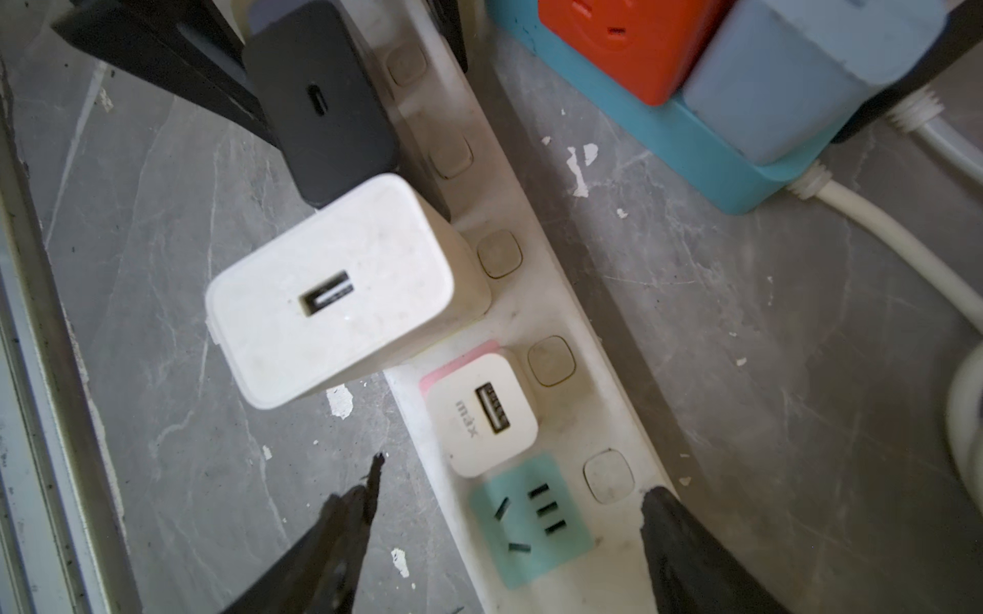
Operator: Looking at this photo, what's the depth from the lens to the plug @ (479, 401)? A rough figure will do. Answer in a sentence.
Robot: The plug @ (479, 401) sits 4 in from the camera.
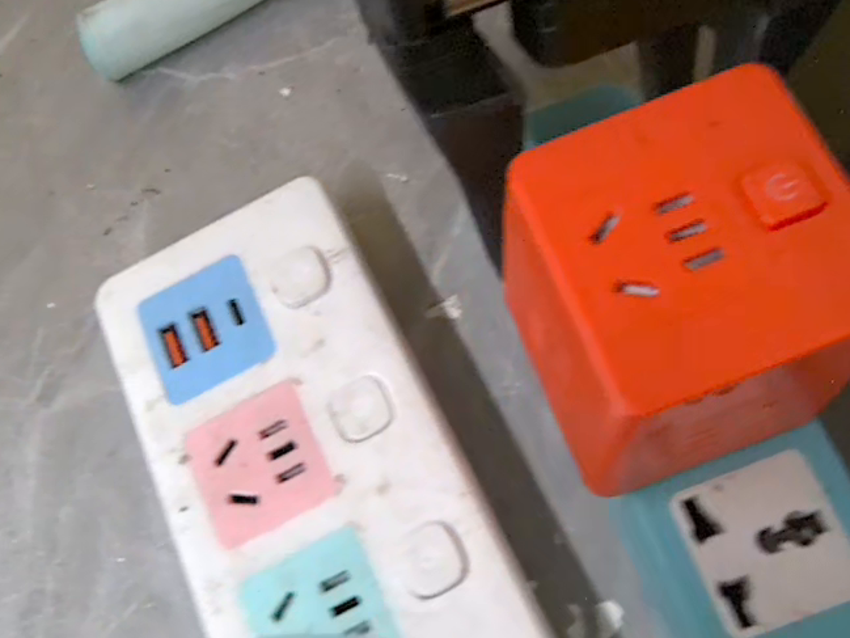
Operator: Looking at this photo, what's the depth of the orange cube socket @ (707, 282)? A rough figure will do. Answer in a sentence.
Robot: The orange cube socket @ (707, 282) sits 7 in from the camera.
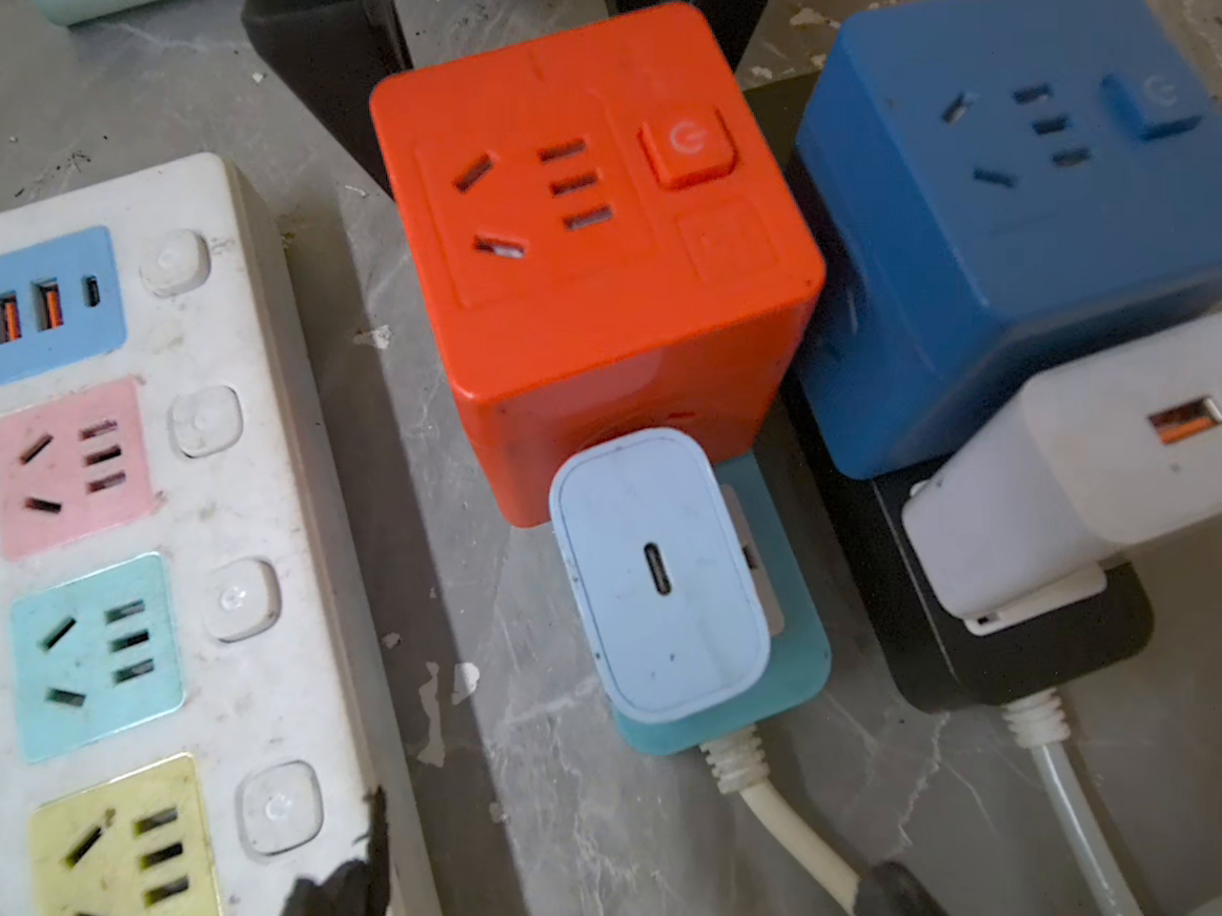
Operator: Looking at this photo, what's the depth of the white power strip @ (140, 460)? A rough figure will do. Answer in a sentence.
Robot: The white power strip @ (140, 460) sits 6 in from the camera.
